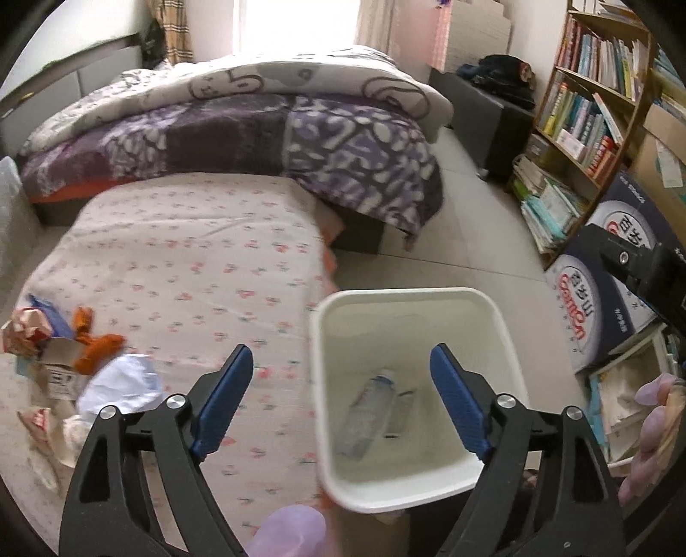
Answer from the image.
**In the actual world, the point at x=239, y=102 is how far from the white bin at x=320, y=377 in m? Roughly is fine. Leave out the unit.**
0.54

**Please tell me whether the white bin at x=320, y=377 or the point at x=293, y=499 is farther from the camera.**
white bin at x=320, y=377

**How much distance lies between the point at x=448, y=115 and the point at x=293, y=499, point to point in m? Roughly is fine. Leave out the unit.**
0.70

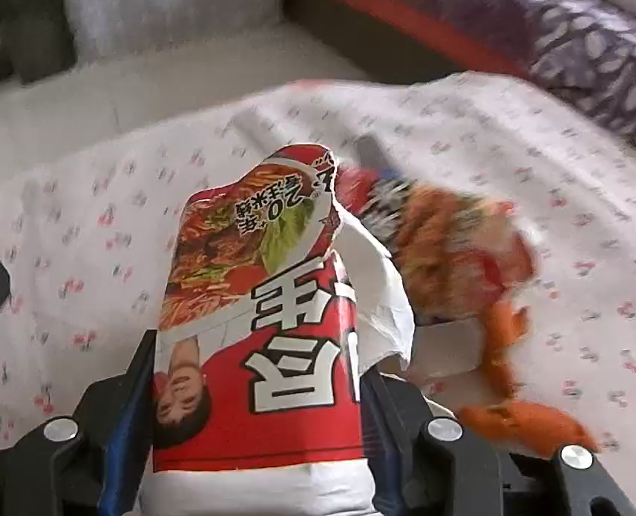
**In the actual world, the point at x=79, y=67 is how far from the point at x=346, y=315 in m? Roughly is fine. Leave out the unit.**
1.34

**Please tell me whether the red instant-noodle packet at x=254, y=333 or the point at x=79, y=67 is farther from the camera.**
point at x=79, y=67

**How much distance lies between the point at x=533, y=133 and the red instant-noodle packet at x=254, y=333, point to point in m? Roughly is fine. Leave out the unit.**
0.39

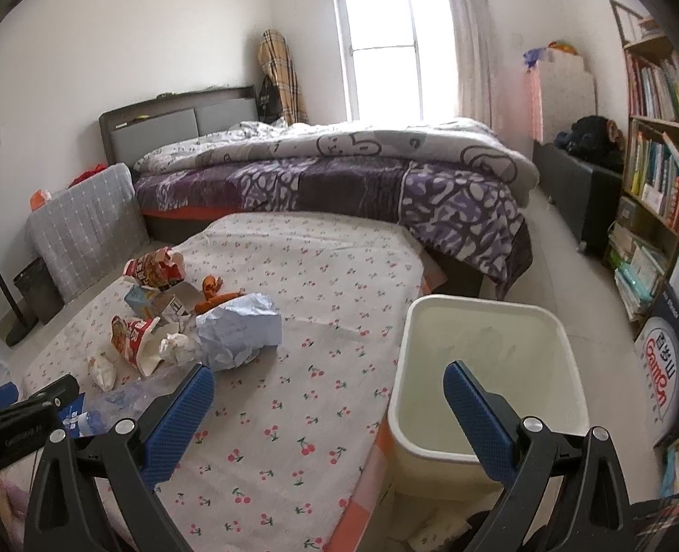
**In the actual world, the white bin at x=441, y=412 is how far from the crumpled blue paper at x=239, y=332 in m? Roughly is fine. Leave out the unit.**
0.36

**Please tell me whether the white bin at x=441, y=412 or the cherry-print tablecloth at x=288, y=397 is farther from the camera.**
white bin

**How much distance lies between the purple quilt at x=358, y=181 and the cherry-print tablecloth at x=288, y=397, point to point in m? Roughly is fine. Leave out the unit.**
0.51

